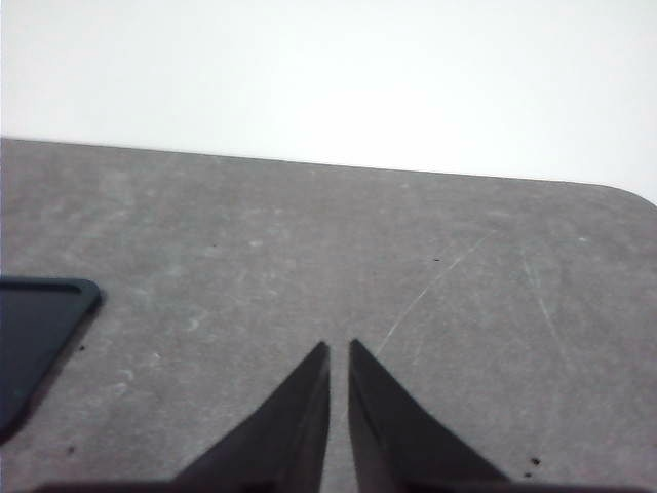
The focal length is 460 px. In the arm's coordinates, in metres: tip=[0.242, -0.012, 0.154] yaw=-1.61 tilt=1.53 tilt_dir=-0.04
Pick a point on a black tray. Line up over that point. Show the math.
Black tray: at (36, 338)
Where the gripper would land: below the image
Error right in the image ≈ -0.202 m
Error up in the image ≈ 0.163 m
Image right, in the arm's axes = (cos(yaw), sin(yaw)) = (cos(-1.61), sin(-1.61)) = (-0.039, -0.999)
Image up, in the arm's axes = (-sin(yaw), cos(yaw)) = (0.999, -0.039)
Move = error right * image right + error up * image up = -0.202 * (-0.039, -0.999) + 0.163 * (0.999, -0.039) = (0.171, 0.195) m
Goal = tip + move = (0.242, -0.012) + (0.171, 0.195) = (0.413, 0.183) m
Distance to move = sqrt(0.171^2 + 0.195^2) = 0.259 m
Lined up before the move (within 0.02 m)? 0.259 >= 0.02, so no
